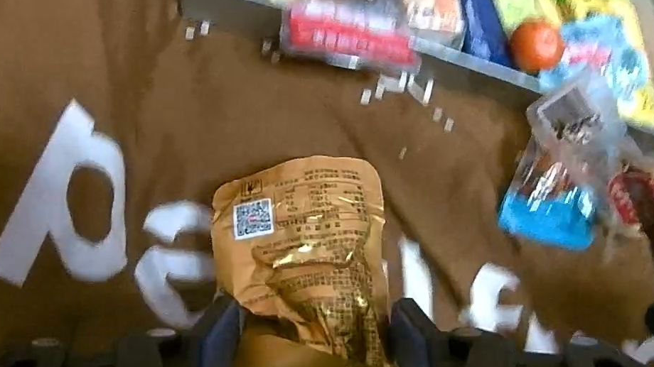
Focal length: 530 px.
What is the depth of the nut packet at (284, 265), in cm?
16.6
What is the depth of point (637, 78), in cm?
30.0
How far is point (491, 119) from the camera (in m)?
0.287
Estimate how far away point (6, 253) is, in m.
0.130
